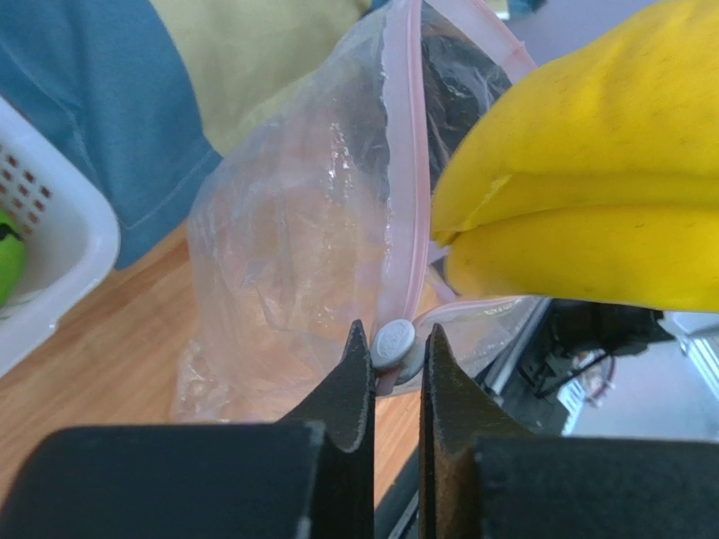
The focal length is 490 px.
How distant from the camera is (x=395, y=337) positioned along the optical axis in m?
0.122

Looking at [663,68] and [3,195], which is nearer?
[663,68]

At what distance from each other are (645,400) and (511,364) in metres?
0.297

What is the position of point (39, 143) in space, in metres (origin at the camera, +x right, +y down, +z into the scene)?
(-0.161, -0.064, 0.261)

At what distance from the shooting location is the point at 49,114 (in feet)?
0.928

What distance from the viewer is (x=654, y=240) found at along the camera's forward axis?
0.108 m

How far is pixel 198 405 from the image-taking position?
1.192 ft

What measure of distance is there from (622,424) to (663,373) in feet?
0.553

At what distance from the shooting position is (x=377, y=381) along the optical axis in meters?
0.099

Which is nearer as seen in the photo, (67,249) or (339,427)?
(339,427)

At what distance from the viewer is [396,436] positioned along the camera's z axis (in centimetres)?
7.8

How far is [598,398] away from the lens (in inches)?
24.60

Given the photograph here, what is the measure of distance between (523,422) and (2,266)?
0.488 m

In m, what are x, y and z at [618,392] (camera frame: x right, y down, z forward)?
(0.369, 0.176, 0.656)

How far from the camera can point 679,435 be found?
0.717m

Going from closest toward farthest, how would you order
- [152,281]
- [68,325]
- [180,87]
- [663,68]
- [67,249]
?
[663,68] < [67,249] < [180,87] < [68,325] < [152,281]
